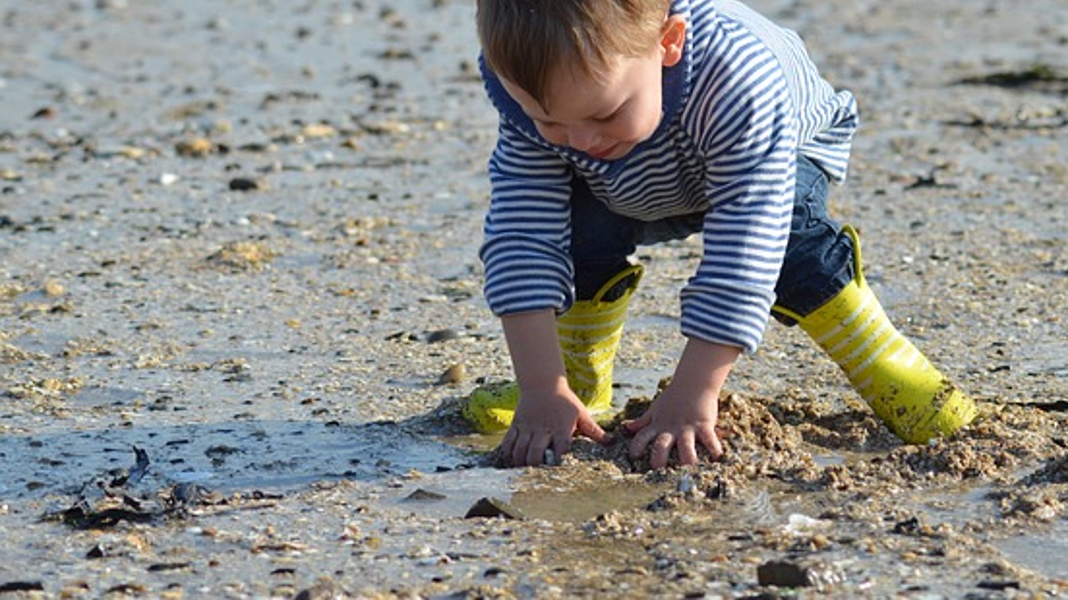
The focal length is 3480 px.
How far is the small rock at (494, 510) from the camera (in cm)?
599.2
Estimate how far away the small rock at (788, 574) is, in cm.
528.9
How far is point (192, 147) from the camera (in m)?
11.380
